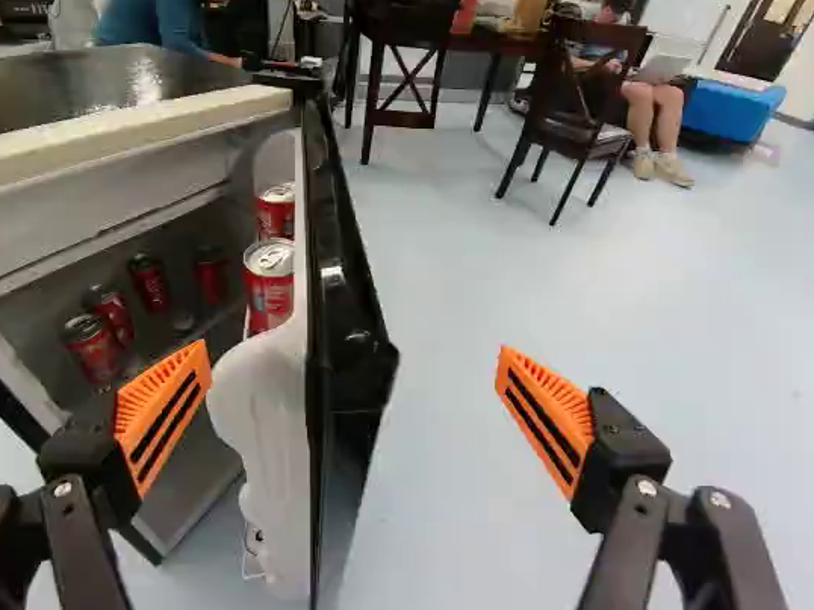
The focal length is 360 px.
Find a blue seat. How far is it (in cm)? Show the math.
Position in the image: (734, 106)
Endpoints: (730, 142), (735, 83)
Span in the image = √((735 − 730)² + (142 − 83)²) = 59 px
Physical span ≈ 46.6 cm
Depth = focal length × physical span / span in the image = 360 × 46.6 / 59 = 284.3 cm
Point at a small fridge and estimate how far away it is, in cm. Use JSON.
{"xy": [86, 167], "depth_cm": 32.2}
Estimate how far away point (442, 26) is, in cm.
182.4
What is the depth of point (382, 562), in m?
0.714
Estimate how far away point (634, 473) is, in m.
0.108
